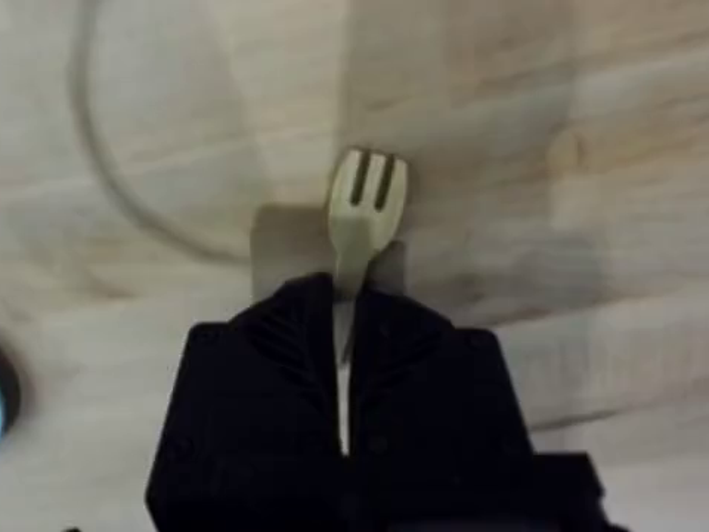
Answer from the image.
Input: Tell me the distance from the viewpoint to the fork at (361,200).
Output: 201 mm
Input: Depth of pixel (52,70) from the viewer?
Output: 170 mm
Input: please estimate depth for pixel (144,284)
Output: 205 mm
